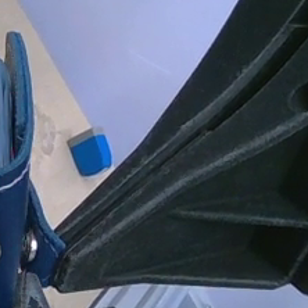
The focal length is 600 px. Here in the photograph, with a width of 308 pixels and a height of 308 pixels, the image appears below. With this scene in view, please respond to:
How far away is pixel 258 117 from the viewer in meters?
0.168

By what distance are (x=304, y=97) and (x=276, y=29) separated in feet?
0.071

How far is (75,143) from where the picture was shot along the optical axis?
2.380ft

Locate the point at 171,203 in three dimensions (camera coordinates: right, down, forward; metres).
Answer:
(0.004, 0.013, 0.166)

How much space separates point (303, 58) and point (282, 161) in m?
0.032

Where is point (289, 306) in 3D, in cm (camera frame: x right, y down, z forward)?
(16.8, 19.6, 81.4)

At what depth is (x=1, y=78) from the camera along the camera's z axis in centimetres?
11.1

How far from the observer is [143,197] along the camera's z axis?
162mm

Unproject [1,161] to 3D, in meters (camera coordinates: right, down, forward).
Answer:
(-0.025, 0.001, 0.097)

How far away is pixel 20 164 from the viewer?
0.095 meters

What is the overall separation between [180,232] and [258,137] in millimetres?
35

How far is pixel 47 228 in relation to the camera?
15.6 cm

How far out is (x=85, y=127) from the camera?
2.556 feet

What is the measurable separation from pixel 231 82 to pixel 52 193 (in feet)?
1.704

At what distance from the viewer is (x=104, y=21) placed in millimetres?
767

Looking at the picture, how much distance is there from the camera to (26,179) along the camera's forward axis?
0.326 feet
